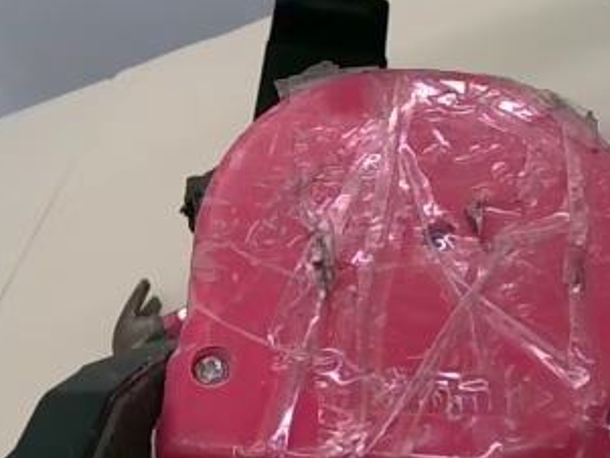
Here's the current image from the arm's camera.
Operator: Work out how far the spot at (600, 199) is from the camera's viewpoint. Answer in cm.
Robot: 9.5 cm
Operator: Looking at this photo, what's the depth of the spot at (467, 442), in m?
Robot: 0.083 m
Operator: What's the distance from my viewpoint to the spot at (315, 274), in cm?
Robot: 9.3 cm
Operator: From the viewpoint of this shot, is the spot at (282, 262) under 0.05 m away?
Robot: no
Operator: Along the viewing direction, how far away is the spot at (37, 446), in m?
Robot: 0.073 m
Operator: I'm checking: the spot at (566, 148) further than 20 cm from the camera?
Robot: no
